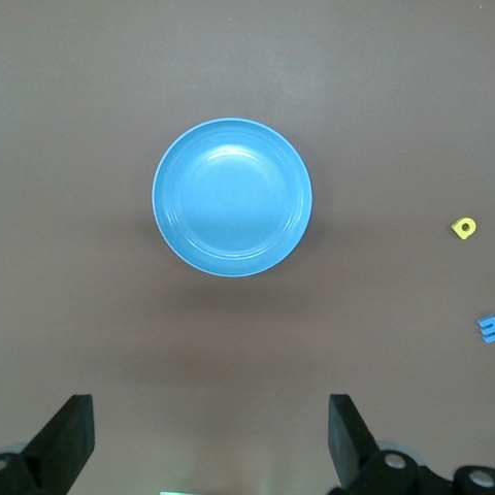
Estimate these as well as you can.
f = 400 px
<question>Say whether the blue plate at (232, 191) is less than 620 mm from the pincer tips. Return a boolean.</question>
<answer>true</answer>
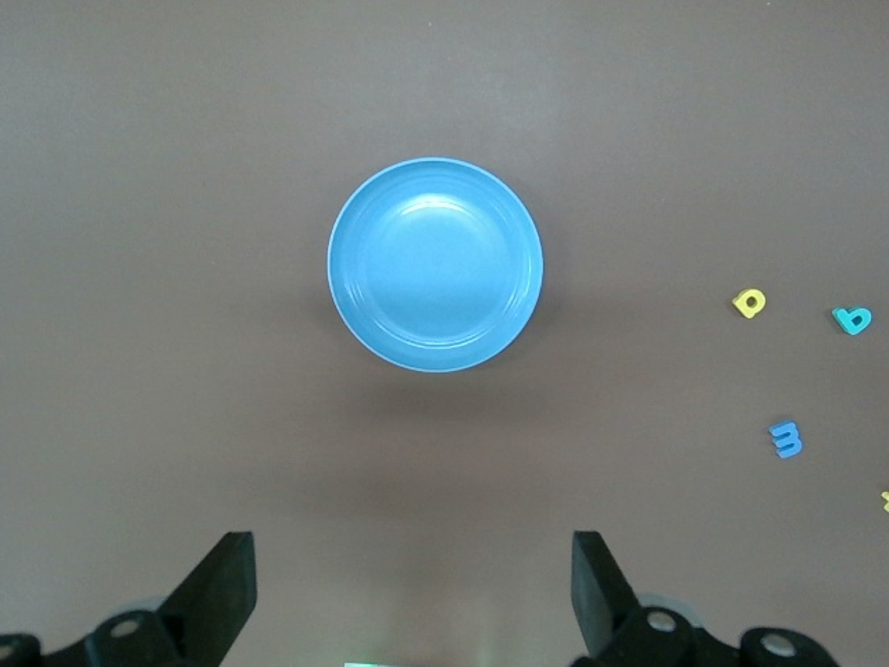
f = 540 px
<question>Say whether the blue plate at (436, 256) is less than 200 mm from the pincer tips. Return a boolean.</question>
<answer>false</answer>
